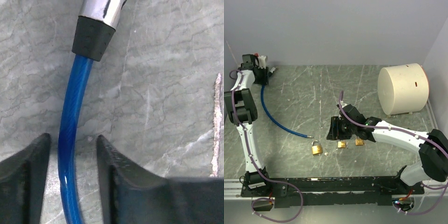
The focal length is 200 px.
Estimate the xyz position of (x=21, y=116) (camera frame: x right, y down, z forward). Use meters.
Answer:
(-0.067, 0.004, 0.141)

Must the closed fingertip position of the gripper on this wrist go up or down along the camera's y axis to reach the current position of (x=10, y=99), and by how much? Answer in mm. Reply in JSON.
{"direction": "up", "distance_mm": 27}

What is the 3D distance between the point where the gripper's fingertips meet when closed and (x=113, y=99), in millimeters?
40

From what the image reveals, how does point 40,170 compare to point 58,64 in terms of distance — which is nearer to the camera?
point 40,170

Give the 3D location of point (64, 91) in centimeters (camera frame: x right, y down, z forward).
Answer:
(-3.4, -1.5, 14.2)

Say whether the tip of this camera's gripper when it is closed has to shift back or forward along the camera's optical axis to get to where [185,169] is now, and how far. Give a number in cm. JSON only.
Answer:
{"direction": "forward", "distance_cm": 2.1}

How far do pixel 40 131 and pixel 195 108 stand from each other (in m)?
0.117

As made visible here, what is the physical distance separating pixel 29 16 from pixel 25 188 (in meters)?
0.112

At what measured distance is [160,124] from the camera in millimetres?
157

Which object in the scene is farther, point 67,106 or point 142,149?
point 142,149

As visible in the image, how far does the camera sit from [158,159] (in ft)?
0.533

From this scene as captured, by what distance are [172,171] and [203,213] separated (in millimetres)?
141

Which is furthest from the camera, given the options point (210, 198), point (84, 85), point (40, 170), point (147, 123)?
point (147, 123)

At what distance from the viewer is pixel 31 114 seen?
0.142 metres

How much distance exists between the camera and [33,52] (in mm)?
134

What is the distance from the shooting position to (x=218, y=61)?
0.507 ft

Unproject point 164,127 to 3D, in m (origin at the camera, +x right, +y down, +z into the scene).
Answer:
(0.039, 0.012, 0.158)

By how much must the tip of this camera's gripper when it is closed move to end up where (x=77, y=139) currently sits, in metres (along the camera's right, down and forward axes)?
(0.003, 0.003, 0.004)

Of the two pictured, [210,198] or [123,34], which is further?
[123,34]

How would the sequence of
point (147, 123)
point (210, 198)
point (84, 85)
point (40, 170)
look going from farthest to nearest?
point (147, 123) → point (84, 85) → point (40, 170) → point (210, 198)

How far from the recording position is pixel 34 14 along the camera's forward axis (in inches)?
5.11

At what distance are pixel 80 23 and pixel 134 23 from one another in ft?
0.135

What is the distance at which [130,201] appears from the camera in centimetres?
5.0

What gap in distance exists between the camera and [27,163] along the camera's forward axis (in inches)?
3.32

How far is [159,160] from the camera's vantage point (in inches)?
6.42

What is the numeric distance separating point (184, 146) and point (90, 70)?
9.3 centimetres

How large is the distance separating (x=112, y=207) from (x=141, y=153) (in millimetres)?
93
